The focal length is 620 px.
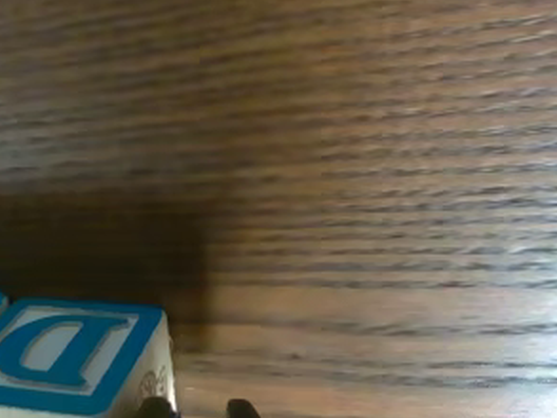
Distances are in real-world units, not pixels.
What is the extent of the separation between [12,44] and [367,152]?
5.8 centimetres

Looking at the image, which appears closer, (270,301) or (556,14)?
(556,14)

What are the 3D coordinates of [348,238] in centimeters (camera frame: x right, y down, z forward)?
(1.1, 0.5, 9.9)

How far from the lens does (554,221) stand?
94 millimetres

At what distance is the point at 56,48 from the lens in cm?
9.3

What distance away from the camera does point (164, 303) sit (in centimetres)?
10.7

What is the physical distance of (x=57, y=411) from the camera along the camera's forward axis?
7.9cm

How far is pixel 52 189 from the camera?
0.335 ft

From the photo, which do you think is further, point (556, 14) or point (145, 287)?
point (145, 287)

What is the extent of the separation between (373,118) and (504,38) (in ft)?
0.064

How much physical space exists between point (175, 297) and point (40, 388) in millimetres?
29

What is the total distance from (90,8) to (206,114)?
0.078 ft

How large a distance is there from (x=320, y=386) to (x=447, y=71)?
0.185 feet

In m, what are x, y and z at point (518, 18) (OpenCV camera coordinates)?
(0.031, -0.025, 0.085)

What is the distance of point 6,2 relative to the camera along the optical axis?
9.1 cm

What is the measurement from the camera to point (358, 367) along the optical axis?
0.352ft

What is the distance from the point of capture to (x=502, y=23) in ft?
0.281

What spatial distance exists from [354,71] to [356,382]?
5.3 centimetres

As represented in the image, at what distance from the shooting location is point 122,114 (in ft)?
0.315

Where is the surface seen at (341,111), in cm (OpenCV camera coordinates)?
(0.9, -1.4, 9.2)
